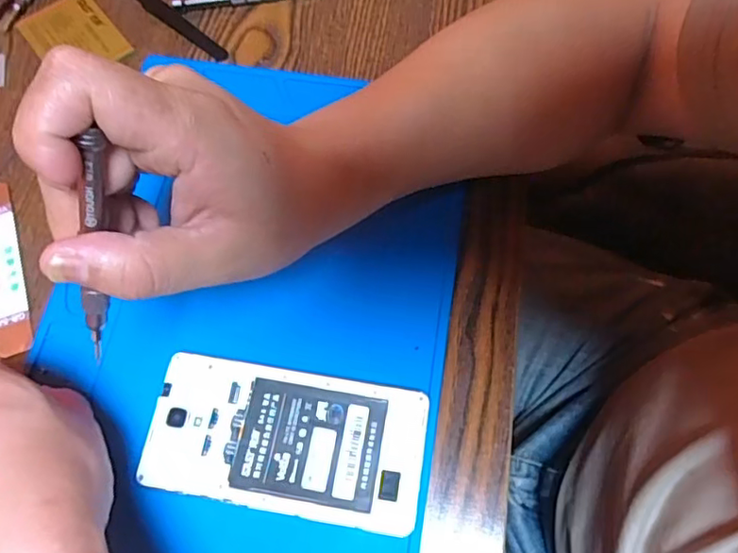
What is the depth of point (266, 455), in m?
0.29
